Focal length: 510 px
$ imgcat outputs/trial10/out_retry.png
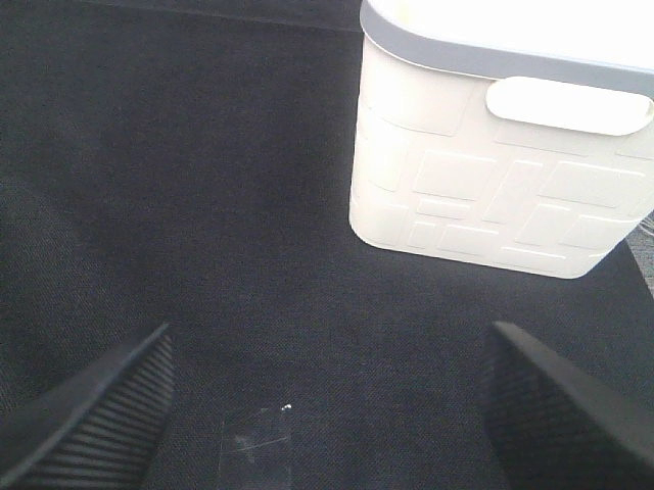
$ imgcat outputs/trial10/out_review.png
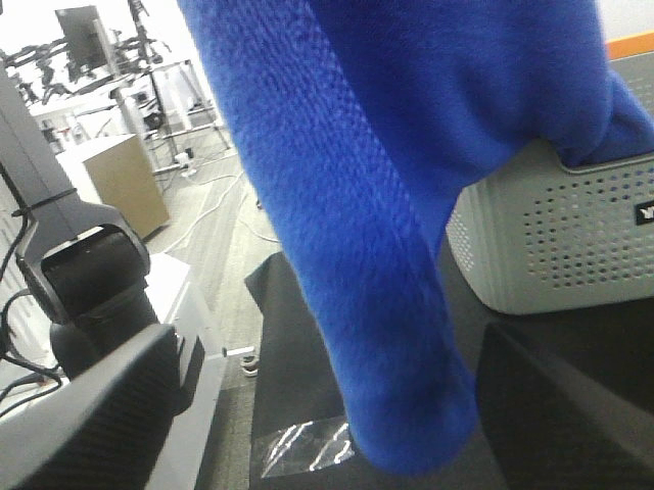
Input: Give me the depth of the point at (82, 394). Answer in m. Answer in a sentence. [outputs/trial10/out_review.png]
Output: The distance between the camera and the point at (82, 394) comes out to 0.084 m.
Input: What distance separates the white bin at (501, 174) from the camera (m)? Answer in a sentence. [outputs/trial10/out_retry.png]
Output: The camera sees the white bin at (501, 174) at a depth of 0.345 m.
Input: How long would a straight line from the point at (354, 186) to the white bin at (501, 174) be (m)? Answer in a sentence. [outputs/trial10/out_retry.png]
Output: The distance from the point at (354, 186) to the white bin at (501, 174) is 0.113 m.
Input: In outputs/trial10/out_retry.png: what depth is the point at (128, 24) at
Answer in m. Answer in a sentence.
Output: Seen from the camera, the point at (128, 24) lies at a depth of 0.604 m.
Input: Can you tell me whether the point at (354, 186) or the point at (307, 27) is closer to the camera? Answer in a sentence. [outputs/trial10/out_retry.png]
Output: Depth-wise, of the point at (354, 186) and the point at (307, 27), the nearer is the point at (354, 186).
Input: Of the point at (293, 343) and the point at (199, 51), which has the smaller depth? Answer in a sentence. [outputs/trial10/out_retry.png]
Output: Looking at the point at (293, 343) and the point at (199, 51), the camera sits closer to the point at (293, 343).
